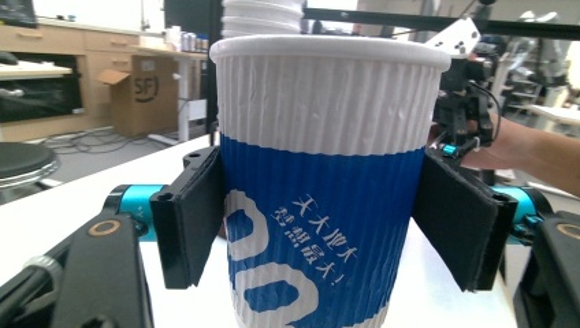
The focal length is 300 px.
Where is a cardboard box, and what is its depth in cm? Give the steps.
Pixel: (144, 86)
Edges: (137, 55), (137, 134)
Apparent size = 134 - 55 = 79 px
Real size ~ 61.1 cm
Depth = focal length * real size / apparent size = 300 * 61.1 / 79 = 232.0 cm
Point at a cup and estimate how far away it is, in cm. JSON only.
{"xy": [327, 99], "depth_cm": 6.3}
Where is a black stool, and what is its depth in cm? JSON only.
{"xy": [29, 160], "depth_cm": 92.0}
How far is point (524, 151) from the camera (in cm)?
32.3
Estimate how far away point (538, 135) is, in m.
0.323
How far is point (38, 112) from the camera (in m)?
2.132
